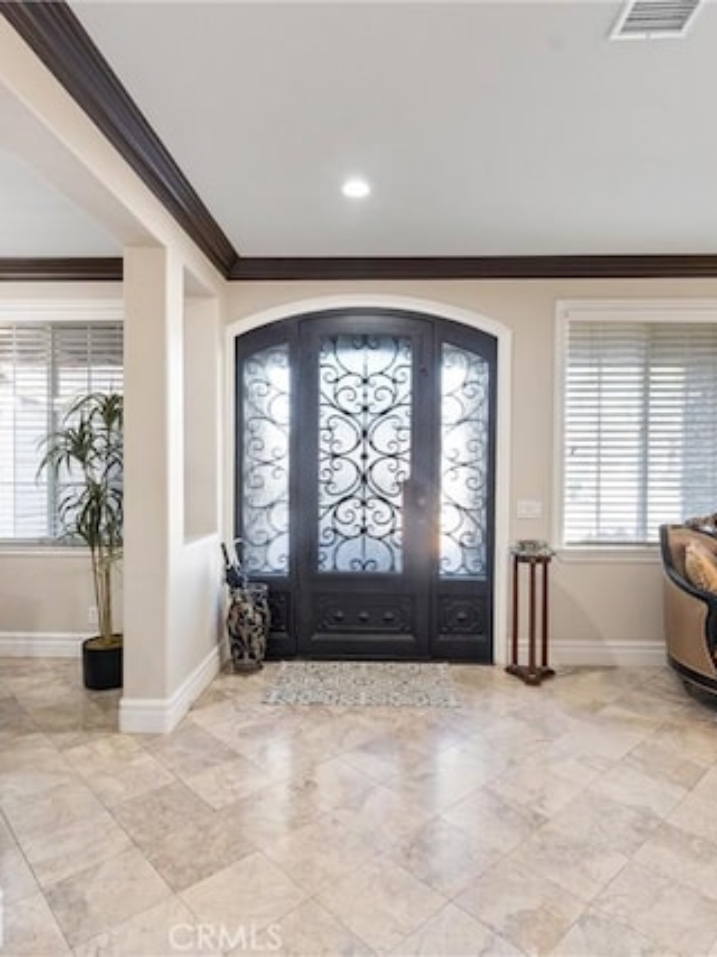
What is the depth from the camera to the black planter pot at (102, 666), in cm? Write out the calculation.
Edge pixels: (101, 636), (101, 691)
Real size across the view ~ 33.3 cm
Apparent size = 691 - 636 = 55 px
Focal length ~ 580 px
Distance from the camera = focal length * real size / apparent size = 580 * 33.3 / 55 = 351.2 cm
